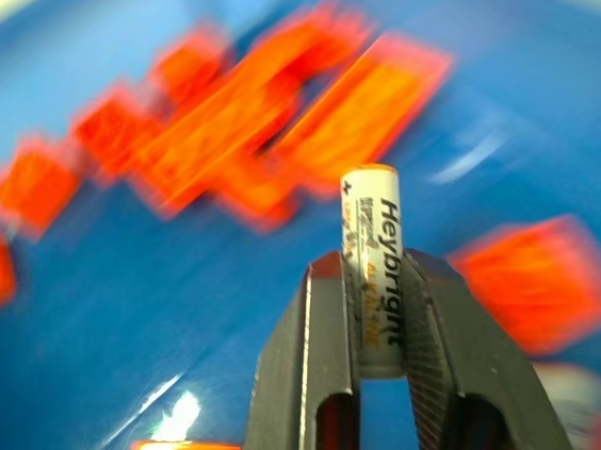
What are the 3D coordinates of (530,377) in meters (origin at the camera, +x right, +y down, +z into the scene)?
(0.034, 0.022, 0.060)

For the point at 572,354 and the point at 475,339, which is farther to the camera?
the point at 572,354

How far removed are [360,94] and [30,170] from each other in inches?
5.44

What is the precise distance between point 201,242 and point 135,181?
4.2cm

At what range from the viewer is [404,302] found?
8.5 cm

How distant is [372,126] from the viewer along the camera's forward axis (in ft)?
0.514

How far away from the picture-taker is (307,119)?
0.163 meters

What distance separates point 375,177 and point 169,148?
103 mm

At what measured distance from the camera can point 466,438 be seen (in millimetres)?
60

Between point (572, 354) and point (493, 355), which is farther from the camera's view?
point (572, 354)

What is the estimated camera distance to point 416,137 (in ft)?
0.523

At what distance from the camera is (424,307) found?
0.232 ft

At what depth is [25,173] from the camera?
17.4 cm

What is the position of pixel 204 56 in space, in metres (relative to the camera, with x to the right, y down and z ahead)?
(-0.044, -0.077, 0.194)

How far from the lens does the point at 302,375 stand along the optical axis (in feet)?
0.201

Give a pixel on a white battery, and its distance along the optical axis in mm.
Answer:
[371,219], 94 mm

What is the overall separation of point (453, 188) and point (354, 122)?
4.4cm

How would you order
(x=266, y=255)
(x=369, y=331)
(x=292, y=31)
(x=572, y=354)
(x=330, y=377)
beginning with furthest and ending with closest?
(x=292, y=31) > (x=266, y=255) > (x=572, y=354) > (x=369, y=331) > (x=330, y=377)
